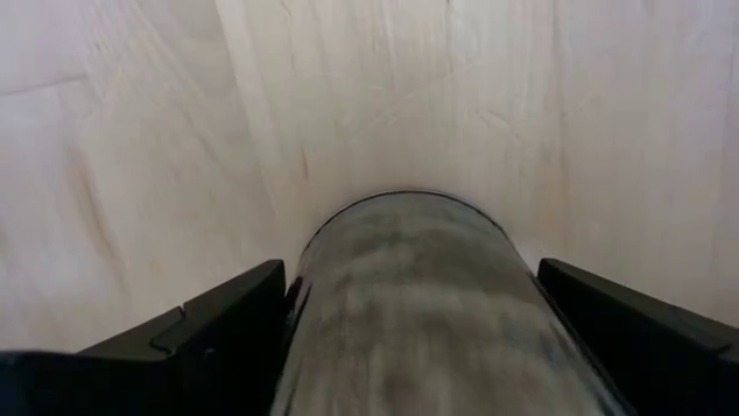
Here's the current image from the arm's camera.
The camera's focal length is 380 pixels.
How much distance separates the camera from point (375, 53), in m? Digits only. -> 0.118
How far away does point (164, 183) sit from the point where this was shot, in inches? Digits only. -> 5.5
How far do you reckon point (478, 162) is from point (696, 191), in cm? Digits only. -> 7.4
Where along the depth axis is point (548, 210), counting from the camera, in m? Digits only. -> 0.132
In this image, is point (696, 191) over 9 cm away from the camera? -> Yes
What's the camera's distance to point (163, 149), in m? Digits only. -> 0.135
